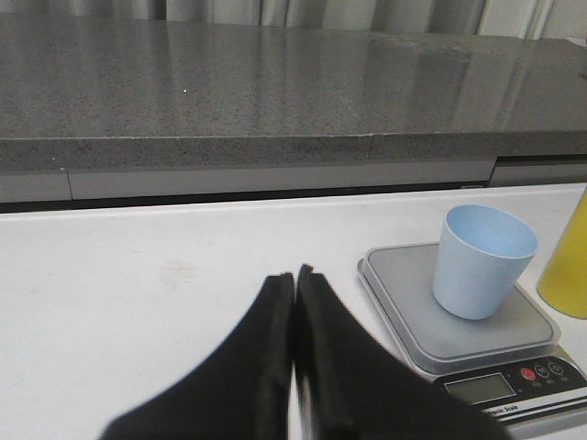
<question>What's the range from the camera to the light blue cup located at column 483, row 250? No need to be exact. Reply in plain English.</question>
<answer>404 mm or so.</answer>
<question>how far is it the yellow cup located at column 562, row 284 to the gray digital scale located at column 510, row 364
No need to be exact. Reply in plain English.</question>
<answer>126 mm or so.</answer>
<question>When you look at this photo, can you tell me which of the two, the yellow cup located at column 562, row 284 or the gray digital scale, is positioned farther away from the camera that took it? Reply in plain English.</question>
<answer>The yellow cup is deeper.</answer>
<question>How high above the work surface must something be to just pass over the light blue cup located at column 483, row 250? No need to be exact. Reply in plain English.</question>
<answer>Its top is 121 mm up.</answer>
